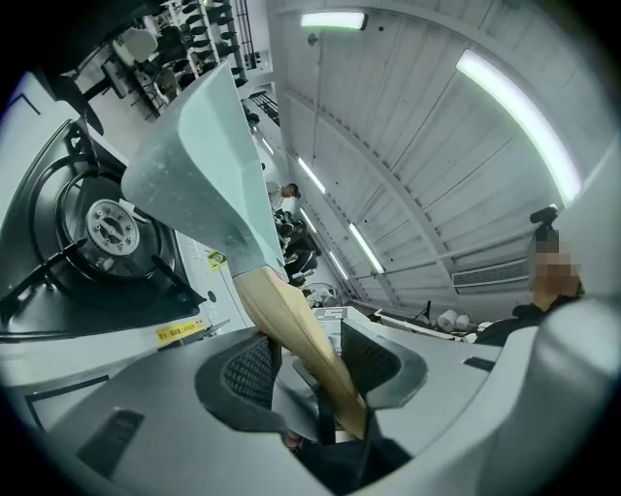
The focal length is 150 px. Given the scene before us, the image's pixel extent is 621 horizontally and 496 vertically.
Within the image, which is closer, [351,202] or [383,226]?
[383,226]

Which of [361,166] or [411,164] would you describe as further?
[361,166]

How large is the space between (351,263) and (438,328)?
3.365 metres

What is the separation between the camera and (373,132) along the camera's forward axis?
1665 millimetres

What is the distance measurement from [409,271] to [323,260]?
2.662m

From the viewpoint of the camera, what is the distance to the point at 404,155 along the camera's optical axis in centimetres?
150.3

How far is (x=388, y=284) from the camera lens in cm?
342.0

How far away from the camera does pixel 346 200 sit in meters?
3.326

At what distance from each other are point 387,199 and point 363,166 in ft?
2.320

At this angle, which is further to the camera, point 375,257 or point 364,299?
point 364,299

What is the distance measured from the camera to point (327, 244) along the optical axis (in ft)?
15.325

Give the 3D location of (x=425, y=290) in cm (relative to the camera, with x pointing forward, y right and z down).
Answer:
(230.1, 218.6, 76.4)

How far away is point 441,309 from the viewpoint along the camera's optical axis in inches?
80.44

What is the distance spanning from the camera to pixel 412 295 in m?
2.748

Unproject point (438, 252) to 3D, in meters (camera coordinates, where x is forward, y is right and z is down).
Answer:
(1.605, 1.727, 0.032)

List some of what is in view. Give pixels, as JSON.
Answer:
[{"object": "pan", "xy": [193, 164]}, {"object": "handle", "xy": [294, 333]}, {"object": "burner", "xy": [113, 228]}]

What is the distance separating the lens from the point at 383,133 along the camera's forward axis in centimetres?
154.1

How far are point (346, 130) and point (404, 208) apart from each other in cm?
159.1
